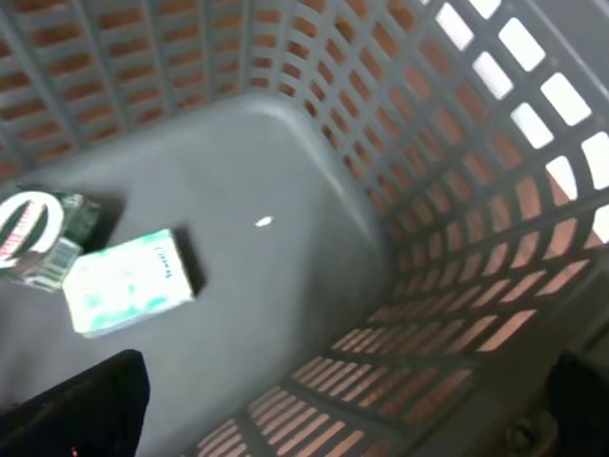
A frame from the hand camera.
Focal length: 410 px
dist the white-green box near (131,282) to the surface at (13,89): 13 centimetres
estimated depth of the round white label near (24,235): 27 centimetres
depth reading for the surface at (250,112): 36 centimetres
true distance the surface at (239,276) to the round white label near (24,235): 13 centimetres
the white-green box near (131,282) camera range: 28 centimetres
